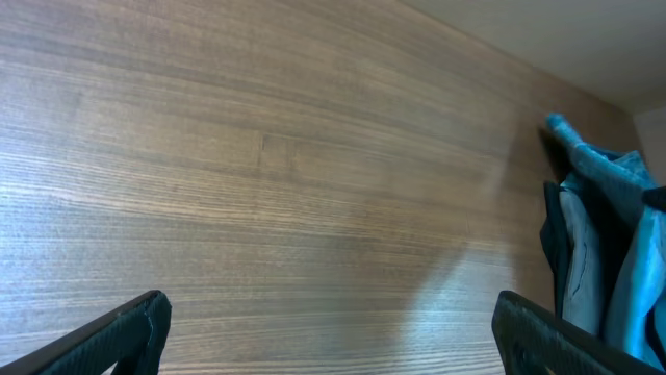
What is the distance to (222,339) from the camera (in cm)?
29.1

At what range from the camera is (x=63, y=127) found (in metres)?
0.28

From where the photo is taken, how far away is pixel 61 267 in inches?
9.96

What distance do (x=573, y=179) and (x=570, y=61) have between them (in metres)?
0.26

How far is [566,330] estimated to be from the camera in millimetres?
69

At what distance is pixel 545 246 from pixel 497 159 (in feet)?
0.52

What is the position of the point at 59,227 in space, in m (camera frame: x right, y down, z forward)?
(-0.212, 0.030, 0.259)

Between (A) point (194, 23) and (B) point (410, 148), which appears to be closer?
(A) point (194, 23)

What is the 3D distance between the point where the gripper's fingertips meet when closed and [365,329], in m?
0.29

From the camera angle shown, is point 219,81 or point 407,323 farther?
point 407,323

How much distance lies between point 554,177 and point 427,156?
0.30 metres

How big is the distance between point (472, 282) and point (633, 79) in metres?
0.64

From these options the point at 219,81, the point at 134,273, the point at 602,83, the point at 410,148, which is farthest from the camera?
the point at 602,83

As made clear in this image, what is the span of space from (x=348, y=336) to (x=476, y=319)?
189 mm

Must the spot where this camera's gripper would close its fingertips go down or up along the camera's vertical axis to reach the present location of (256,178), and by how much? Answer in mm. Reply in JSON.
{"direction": "up", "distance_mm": 44}

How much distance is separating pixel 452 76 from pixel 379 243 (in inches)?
12.48

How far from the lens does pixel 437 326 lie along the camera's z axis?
15.74 inches

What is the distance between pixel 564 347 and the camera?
6.7 cm

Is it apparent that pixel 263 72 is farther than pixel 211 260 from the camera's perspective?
Yes

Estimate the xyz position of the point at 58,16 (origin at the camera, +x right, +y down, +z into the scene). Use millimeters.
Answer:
(-245, -153, 297)

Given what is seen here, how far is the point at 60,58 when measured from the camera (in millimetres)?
289

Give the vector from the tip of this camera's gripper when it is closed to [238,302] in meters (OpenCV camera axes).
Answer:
(-0.085, 0.070, 0.210)

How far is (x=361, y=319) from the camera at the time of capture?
0.36 metres

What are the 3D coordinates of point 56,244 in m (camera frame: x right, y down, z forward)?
(-0.212, 0.043, 0.255)

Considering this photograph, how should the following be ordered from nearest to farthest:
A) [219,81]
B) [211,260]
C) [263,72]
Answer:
[211,260], [219,81], [263,72]

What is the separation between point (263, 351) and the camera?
0.30 m

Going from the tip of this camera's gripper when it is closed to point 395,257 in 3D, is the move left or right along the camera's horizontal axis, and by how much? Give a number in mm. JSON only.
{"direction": "right", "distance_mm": 74}
